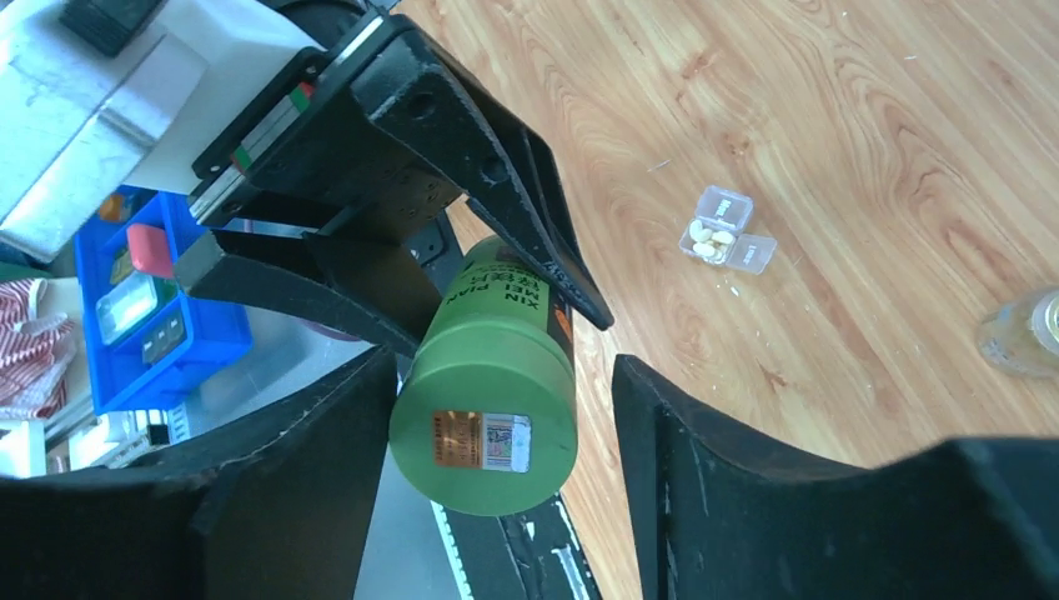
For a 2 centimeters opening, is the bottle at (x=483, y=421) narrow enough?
no
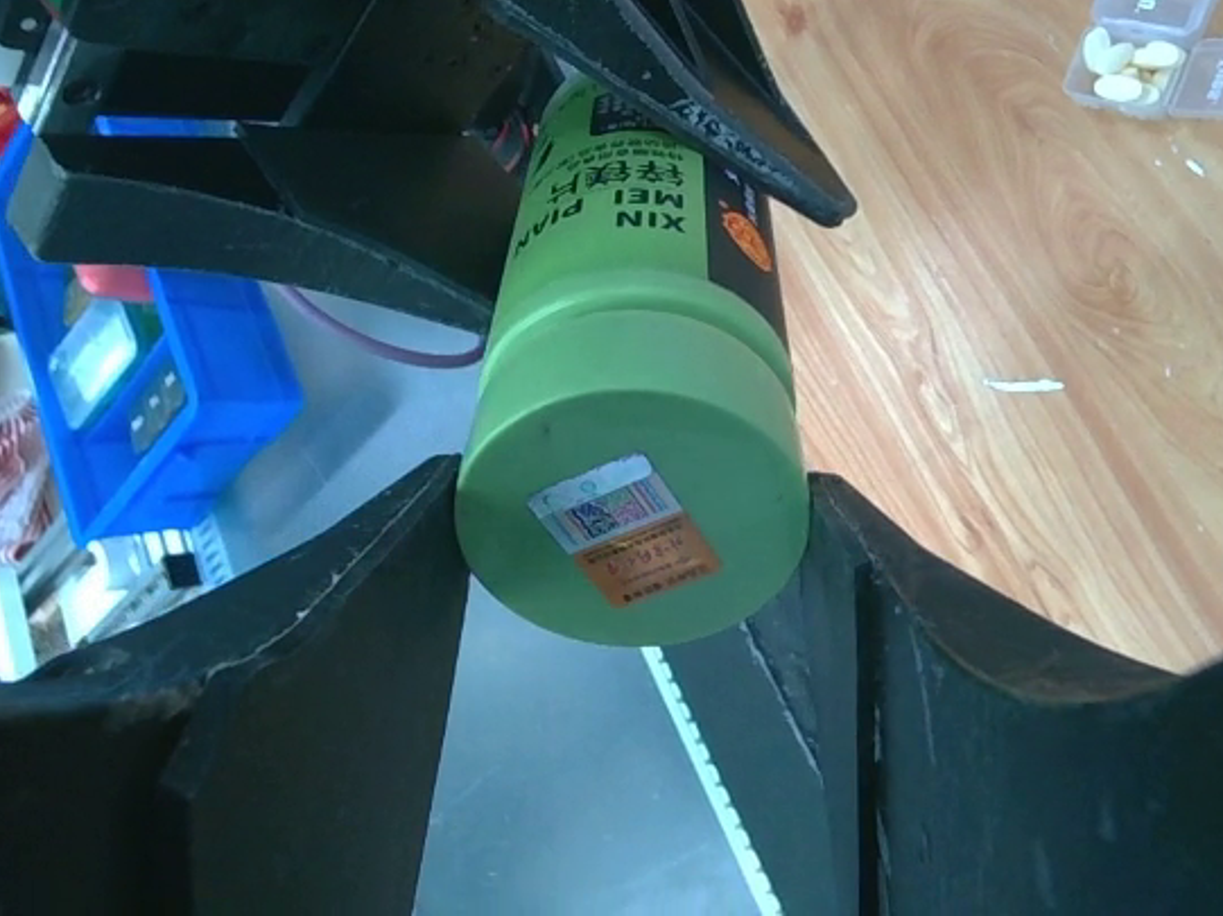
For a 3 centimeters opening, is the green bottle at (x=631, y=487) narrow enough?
no
